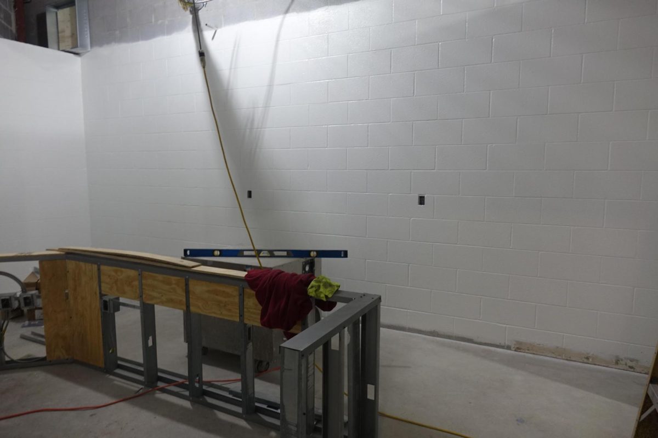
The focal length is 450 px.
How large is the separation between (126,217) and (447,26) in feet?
13.2

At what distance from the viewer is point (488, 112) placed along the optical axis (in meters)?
3.36

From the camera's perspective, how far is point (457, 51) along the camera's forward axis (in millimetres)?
3422

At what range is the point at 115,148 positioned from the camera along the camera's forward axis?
5203mm

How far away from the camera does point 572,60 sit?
3.09 meters

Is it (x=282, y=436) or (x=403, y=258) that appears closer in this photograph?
(x=282, y=436)

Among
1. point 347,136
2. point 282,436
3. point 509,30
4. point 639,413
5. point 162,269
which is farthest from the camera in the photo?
point 347,136

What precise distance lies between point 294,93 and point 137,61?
208cm

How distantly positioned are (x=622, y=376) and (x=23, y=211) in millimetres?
5784

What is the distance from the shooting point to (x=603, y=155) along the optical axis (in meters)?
3.07

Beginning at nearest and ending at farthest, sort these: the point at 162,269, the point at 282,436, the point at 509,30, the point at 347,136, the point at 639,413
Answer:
1. the point at 282,436
2. the point at 639,413
3. the point at 162,269
4. the point at 509,30
5. the point at 347,136

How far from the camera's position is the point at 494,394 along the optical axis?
2.77m

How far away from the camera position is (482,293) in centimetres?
351

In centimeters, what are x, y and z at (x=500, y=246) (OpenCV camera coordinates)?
(131, 21, 342)

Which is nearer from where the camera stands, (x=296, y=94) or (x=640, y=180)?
(x=640, y=180)

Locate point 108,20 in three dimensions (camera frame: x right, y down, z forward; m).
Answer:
(-2.54, -2.28, 5.12)

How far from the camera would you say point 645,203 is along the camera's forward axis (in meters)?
2.99

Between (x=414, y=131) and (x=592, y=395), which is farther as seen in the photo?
(x=414, y=131)

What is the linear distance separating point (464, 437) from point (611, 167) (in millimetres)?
2072

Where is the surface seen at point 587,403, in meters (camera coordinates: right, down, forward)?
(1.55, 1.11, 2.68)

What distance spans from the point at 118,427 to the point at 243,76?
3.16m

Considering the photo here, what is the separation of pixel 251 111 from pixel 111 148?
2.05 metres

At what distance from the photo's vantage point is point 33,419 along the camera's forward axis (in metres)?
2.51
